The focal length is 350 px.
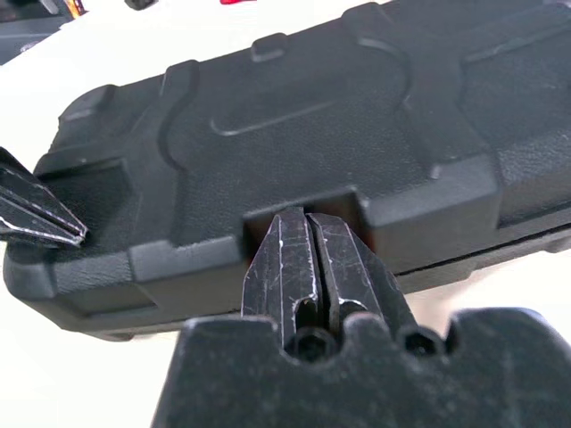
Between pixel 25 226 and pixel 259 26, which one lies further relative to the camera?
pixel 259 26

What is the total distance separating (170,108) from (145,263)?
2.91 inches

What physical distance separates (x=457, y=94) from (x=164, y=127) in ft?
0.360

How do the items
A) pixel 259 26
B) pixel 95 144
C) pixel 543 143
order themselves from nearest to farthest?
pixel 543 143
pixel 95 144
pixel 259 26

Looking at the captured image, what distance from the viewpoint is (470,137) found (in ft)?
0.342

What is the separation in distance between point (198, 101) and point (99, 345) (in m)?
0.122

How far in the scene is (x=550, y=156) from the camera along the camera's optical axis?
10.4 centimetres

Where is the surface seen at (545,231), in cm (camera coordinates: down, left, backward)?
(0.7, -8.9, -12.1)

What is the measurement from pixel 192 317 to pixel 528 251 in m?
0.127

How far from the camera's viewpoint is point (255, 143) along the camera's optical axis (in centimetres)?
12.5

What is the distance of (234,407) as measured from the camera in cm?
4.0

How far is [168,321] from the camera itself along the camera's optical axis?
0.435 feet

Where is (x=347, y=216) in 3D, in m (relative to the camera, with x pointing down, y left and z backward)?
(0.001, -0.019, -0.105)

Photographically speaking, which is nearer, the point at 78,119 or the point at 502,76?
the point at 502,76

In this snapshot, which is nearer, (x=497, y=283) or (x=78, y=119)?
(x=497, y=283)

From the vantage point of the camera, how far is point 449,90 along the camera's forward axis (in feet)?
0.391

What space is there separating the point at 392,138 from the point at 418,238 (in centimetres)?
3.2

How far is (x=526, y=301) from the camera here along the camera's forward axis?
130mm

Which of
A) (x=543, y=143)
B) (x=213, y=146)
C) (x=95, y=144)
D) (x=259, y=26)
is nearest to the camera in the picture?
(x=543, y=143)

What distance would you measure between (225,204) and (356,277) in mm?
55

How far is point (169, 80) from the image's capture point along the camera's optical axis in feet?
0.562

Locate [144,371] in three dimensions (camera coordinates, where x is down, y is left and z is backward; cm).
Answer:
(6.9, 6.0, -15.3)

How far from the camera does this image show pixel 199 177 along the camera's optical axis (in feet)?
0.395
